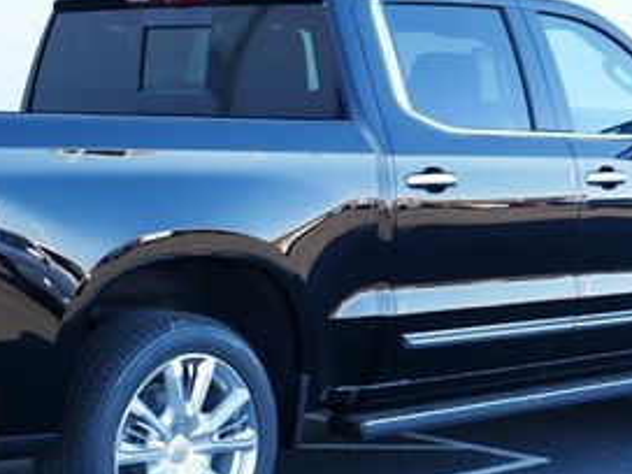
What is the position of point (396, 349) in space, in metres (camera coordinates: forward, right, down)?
(6.08, 0.28, 0.40)

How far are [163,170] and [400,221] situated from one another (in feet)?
3.55

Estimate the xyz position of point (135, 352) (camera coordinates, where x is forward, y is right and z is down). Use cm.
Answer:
(519, -55, 35)

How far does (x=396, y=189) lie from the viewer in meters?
6.00

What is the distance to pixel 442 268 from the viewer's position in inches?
244

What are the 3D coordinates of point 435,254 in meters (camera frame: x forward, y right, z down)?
(6.17, 0.43, 0.06)

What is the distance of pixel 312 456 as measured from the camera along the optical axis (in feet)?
23.9

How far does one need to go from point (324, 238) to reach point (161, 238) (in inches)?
28.4

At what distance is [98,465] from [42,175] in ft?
2.93

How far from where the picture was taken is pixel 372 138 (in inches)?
235

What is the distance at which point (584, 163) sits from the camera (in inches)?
267

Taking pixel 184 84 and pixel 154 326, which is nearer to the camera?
pixel 154 326

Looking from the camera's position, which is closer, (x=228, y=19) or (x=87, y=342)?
(x=87, y=342)

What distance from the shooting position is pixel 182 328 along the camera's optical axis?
17.5 ft

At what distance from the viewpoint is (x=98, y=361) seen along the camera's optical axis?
518cm

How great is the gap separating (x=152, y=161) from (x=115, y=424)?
81 centimetres

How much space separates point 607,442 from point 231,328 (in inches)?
100

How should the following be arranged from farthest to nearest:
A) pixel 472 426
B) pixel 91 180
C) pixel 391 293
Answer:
pixel 472 426
pixel 391 293
pixel 91 180

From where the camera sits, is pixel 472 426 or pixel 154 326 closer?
pixel 154 326

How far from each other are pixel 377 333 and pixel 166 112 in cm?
117

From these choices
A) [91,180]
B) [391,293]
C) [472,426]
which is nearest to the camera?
[91,180]

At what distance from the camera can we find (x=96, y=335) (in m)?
5.27

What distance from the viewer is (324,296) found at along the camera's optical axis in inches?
229
